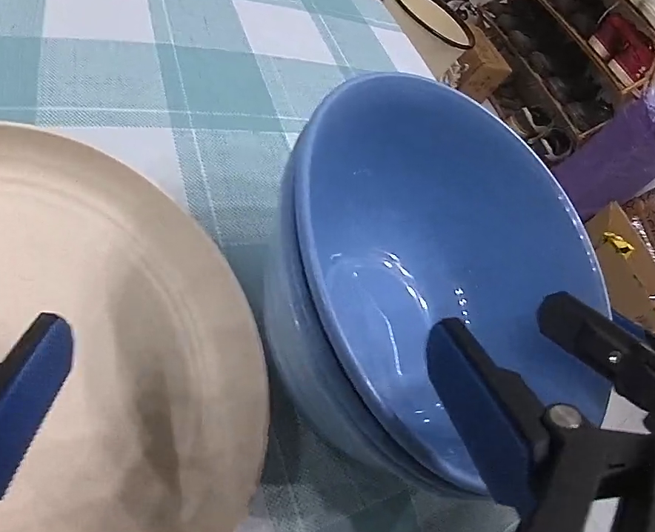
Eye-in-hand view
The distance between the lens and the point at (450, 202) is 9.7 inches.
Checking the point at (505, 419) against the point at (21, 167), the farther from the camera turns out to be the point at (21, 167).
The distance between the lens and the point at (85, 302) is 7.0 inches.
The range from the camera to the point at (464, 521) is 9.3 inches.
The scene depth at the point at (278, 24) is 13.8 inches.
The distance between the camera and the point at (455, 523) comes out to 9.1 inches.
